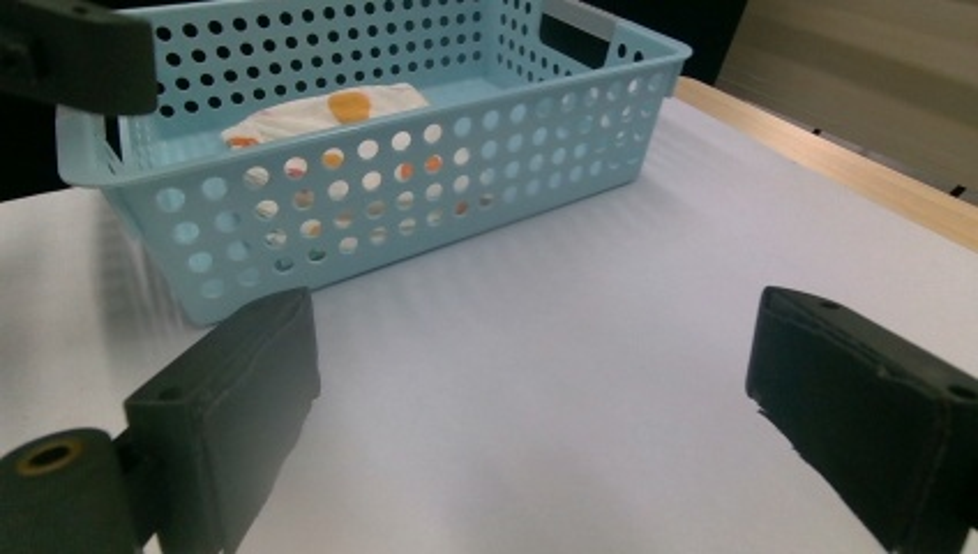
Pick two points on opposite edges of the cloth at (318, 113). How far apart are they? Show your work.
Actual span ≈ 13.5 cm
Edge pixels: (221, 135), (417, 91)
Span in the image = √((417 - 221)² + (135 - 91)²) = 201 px
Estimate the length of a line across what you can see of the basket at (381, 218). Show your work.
Actual span ≈ 28.2 cm
Edge pixels: (58, 162), (642, 162)
Span in the image = 642 - 58 = 584 px
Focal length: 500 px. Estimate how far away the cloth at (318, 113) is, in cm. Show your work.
Depth = focal length × actual span / span in the image = 500 × 13.5 / 201 = 33.6 cm
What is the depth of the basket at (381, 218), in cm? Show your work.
Depth = focal length × actual span / span in the image = 500 × 28.2 / 584 = 24.1 cm
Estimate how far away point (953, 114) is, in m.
1.052
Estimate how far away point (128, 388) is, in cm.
20.4
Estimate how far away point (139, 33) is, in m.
0.108
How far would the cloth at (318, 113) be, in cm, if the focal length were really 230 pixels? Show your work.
Depth = focal length × actual span / span in the image = 230 × 13.5 / 201 = 15.4 cm
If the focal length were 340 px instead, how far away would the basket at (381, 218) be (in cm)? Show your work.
Depth = focal length × actual span / span in the image = 340 × 28.2 / 584 = 16.4 cm
